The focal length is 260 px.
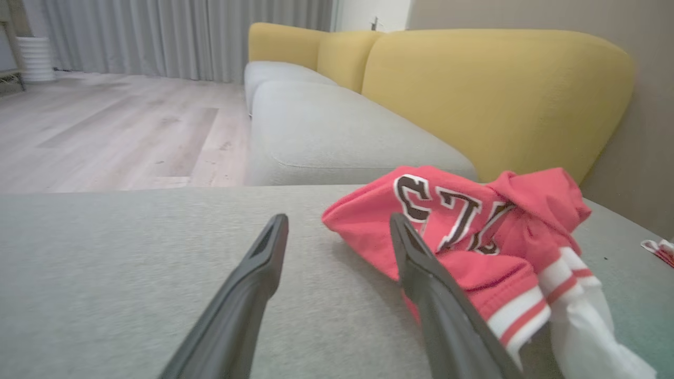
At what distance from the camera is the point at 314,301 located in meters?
0.185

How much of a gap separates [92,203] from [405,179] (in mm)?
317

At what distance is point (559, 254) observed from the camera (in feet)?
0.390

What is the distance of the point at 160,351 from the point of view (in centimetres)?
14.4

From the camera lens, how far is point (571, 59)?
0.532 m

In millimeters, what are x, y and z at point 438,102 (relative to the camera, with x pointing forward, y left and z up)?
(882, -350, 341)

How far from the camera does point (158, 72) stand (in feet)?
9.517

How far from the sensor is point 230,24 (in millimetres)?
2871

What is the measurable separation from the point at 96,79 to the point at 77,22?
2.360 ft

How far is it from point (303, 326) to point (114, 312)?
0.400 feet

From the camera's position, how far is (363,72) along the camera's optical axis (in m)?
1.538

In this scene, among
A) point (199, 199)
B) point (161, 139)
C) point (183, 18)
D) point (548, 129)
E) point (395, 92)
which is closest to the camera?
point (199, 199)

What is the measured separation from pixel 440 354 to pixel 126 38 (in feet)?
12.881

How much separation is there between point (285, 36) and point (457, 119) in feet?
7.208

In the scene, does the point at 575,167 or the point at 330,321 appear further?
the point at 575,167

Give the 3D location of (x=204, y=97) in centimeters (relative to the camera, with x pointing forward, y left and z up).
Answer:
(228.9, 120.2, 93.4)

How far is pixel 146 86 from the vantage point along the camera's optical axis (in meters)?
2.416

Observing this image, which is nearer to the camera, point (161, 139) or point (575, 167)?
point (575, 167)

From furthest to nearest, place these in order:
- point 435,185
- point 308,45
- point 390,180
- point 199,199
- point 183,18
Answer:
point 183,18 → point 308,45 → point 199,199 → point 390,180 → point 435,185

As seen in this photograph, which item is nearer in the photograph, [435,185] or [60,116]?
[435,185]

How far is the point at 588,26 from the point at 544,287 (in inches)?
40.75

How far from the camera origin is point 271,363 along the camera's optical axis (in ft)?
0.483

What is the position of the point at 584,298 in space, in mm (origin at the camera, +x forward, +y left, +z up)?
(110, -111, -44)
